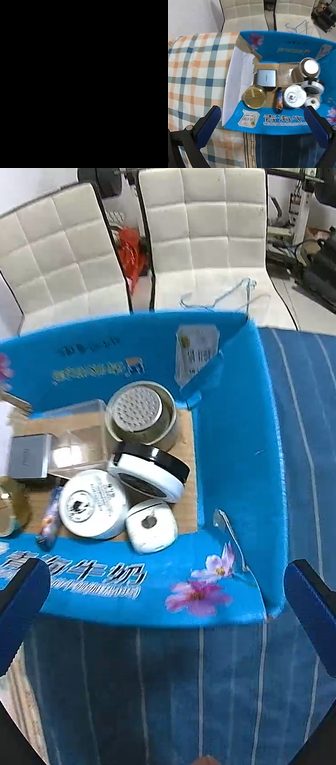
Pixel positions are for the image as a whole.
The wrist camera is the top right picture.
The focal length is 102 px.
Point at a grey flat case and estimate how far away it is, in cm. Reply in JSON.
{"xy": [266, 77], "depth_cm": 29.7}
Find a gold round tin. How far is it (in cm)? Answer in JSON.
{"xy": [255, 97], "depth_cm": 27.0}
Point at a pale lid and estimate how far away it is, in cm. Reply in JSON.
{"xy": [310, 67], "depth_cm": 27.7}
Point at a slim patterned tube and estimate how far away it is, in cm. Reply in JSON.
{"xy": [280, 99], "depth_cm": 27.2}
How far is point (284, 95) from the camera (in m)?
0.28
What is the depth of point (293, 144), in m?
0.27
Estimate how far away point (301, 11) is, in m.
0.81
